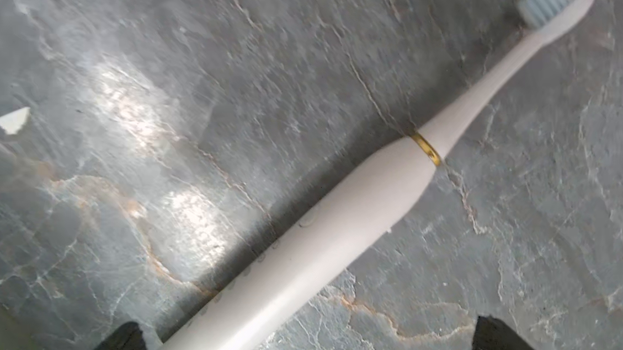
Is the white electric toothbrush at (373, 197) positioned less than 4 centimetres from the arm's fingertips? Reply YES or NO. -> NO.
